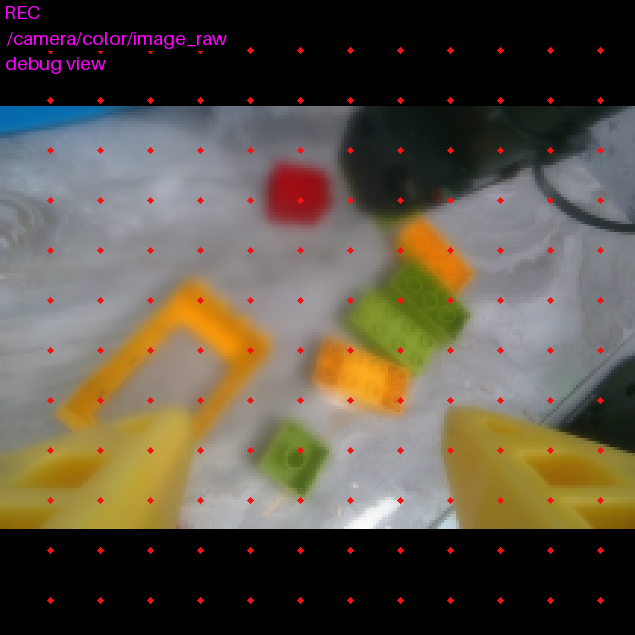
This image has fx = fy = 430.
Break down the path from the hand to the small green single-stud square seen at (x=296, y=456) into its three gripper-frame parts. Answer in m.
left: 0.011 metres; down: 0.128 metres; forward: 0.103 metres
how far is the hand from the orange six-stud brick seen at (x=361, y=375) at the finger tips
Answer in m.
0.186 metres
